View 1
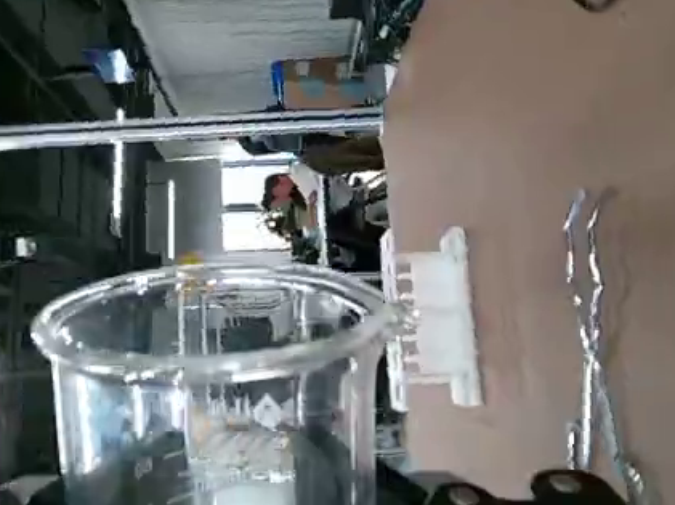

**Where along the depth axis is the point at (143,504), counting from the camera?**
9.9 centimetres.

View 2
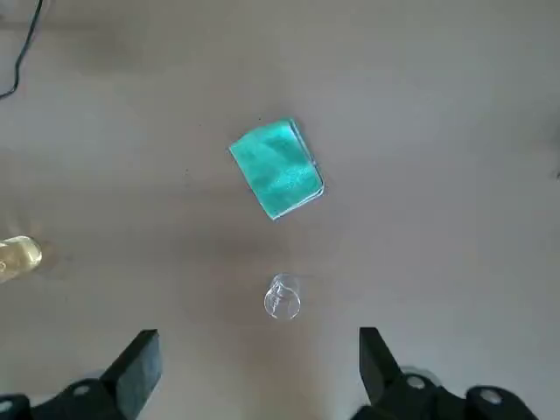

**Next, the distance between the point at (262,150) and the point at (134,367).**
47.4 centimetres.

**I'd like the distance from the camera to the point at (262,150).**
56.3 centimetres.

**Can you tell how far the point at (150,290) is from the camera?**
65.1 centimetres.

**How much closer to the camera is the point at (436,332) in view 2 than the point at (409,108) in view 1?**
45.3 centimetres.

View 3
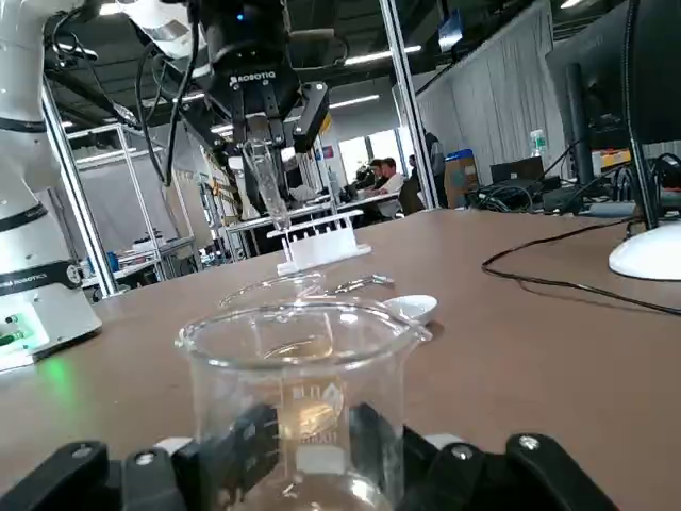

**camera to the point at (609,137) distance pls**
106.1 centimetres.

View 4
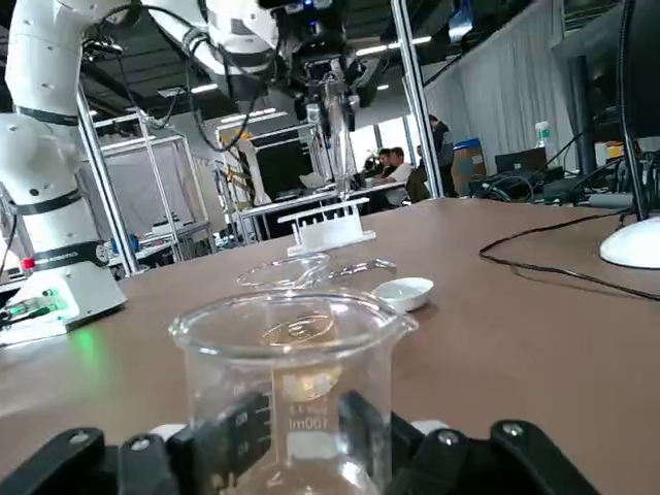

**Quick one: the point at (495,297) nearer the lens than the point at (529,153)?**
Yes.

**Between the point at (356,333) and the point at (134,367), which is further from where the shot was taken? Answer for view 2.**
The point at (356,333).

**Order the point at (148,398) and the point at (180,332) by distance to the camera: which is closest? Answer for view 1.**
The point at (148,398).

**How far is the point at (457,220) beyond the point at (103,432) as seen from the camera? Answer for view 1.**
72.7 centimetres.

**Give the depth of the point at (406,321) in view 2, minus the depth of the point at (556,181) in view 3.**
-56.0 centimetres.

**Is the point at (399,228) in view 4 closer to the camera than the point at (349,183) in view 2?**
No.

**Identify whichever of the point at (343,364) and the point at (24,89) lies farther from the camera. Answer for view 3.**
The point at (24,89).

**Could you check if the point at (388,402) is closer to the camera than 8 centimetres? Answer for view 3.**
No.

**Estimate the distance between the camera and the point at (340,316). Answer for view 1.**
13.1 centimetres.

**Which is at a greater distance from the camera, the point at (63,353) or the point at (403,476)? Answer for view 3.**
The point at (63,353).

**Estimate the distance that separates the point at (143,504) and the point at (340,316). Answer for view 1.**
5.2 centimetres.

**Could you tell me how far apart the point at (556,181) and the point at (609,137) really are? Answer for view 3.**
17.0 centimetres.

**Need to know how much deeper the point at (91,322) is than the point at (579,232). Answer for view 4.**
19.1 centimetres.

